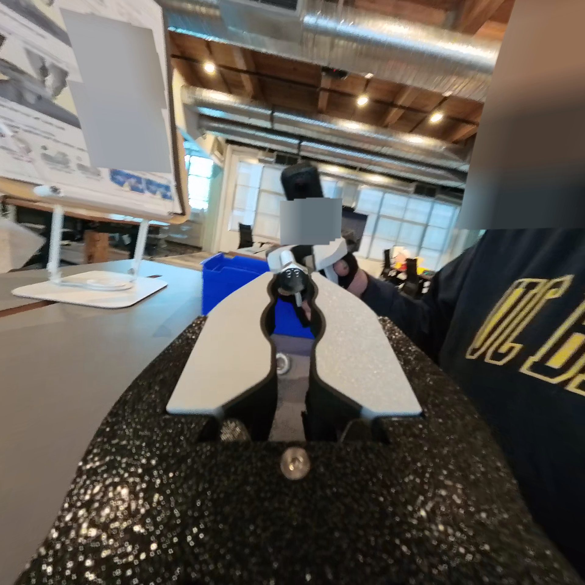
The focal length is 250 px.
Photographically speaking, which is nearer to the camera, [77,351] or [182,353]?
[182,353]

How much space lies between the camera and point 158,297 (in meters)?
0.50

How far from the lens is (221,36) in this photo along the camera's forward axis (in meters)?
2.35

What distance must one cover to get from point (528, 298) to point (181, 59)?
538.6cm

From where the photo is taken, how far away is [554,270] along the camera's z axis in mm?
192

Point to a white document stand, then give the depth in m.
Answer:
(88, 285), 0.460 m

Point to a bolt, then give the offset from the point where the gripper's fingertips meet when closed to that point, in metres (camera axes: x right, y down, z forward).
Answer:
[290,276], offset (-0.001, 0.000, -0.013)

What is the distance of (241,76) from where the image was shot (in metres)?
3.78

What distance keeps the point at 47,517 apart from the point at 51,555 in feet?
0.48

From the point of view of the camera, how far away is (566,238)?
0.639 feet

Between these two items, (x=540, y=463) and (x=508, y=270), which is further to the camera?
(x=508, y=270)

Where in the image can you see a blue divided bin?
(234, 285)

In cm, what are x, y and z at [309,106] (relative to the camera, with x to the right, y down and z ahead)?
(29.1, -326.3, 429.9)

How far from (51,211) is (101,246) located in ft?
4.45

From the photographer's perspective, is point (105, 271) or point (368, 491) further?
point (105, 271)

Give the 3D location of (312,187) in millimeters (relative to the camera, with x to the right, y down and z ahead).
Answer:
(23, -123, 287)

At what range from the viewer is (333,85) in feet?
11.61

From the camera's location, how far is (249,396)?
67 millimetres

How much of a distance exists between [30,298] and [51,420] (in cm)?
30.8

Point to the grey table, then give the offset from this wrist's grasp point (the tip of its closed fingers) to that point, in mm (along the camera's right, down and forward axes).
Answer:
(79, 364), offset (-220, 83, 109)

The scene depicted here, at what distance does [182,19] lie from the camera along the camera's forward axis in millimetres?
2255
